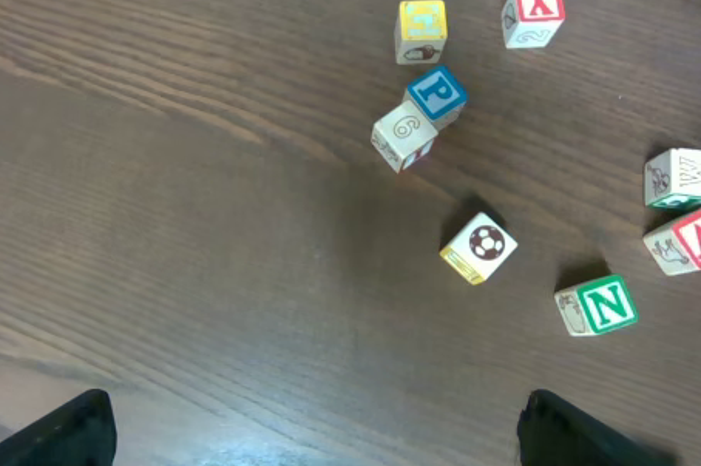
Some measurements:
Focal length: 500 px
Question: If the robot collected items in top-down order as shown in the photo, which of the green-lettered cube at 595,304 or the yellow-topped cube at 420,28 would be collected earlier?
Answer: The yellow-topped cube.

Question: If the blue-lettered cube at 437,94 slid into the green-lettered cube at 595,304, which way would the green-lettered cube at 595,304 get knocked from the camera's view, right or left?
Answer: Right.

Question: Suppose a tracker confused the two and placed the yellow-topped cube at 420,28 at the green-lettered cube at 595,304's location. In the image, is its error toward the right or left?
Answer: Right.

